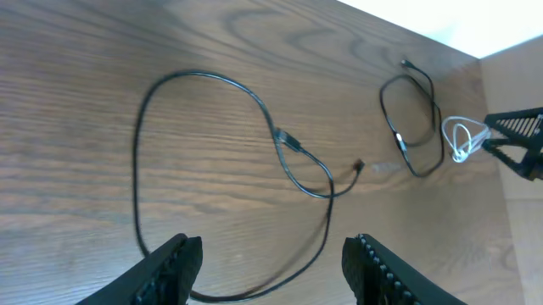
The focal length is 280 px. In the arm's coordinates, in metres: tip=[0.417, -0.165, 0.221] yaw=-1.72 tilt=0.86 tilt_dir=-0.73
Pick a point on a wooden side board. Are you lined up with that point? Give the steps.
Wooden side board: pixel (314, 53)
Spot straight below the gripper: (151, 226)
Gap right in the picture ≈ 0.216 m
Gap up in the picture ≈ 0.268 m
Picture right, in the arm's axes = (cos(yaw), sin(yaw)) = (cos(-1.72), sin(-1.72)) = (-0.149, -0.989)
Picture up, in the arm's axes = (-sin(yaw), cos(yaw)) = (0.989, -0.149)
Move = gap right * picture right + gap up * picture up = 0.216 * (-0.149, -0.989) + 0.268 * (0.989, -0.149) = (0.233, -0.254) m
Target = tip + move = (0.417, -0.165) + (0.233, -0.254) = (0.650, -0.419) m
Distance to move = sqrt(0.233^2 + (-0.254)^2) = 0.345 m
Lined up (within 0.02 m)? 0.345 >= 0.02, so no
